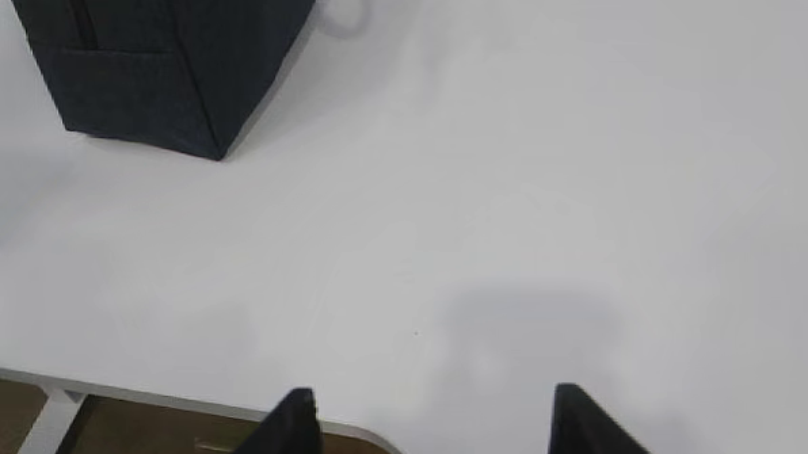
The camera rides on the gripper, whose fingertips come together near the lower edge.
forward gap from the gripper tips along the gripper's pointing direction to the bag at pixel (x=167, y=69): 13.1 in.
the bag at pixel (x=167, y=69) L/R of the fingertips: Left.
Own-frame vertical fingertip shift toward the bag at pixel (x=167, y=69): Up.
